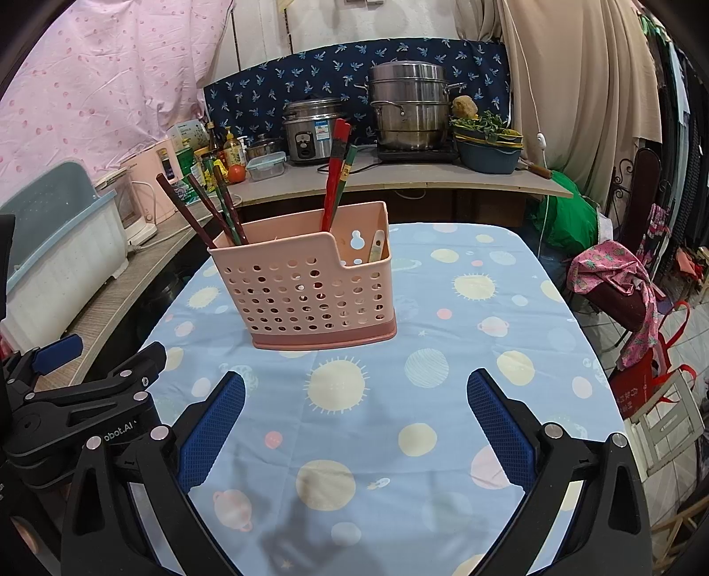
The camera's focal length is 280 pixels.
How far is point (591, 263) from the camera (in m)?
0.708
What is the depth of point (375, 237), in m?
0.298
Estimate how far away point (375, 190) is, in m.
0.778
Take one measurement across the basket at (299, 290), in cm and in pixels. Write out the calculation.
Real size ≈ 16.0 cm
Edges: (295, 213), (312, 349)
Apparent size = √((312 − 295)² + (349 − 213)²) = 137 px
